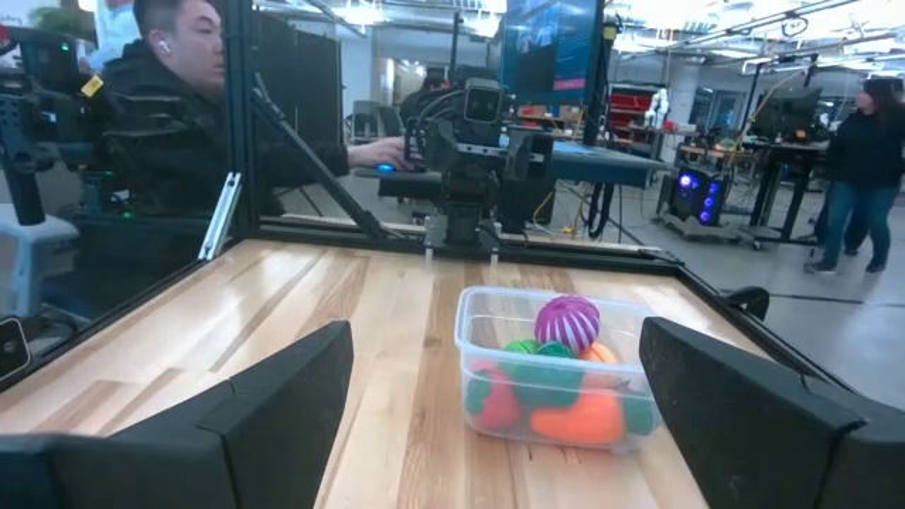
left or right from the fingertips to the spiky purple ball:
Right
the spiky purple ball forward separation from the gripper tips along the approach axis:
23.3 cm
